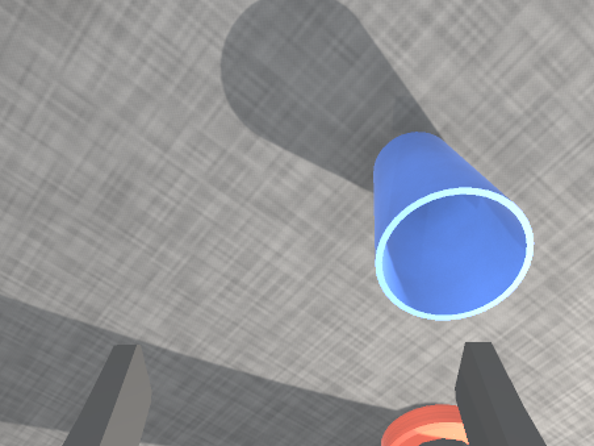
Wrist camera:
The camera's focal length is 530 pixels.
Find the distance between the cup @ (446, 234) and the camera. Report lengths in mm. Looks like 290 millimetres.
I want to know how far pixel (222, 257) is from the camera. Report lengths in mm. About 345 millimetres.
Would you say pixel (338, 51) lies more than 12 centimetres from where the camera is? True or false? True
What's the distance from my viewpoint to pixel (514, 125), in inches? Somewhere near 11.8 inches.
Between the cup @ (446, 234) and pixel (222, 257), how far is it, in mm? About 142 millimetres, straight-line.
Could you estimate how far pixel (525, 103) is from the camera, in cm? It's 29.4 centimetres away.
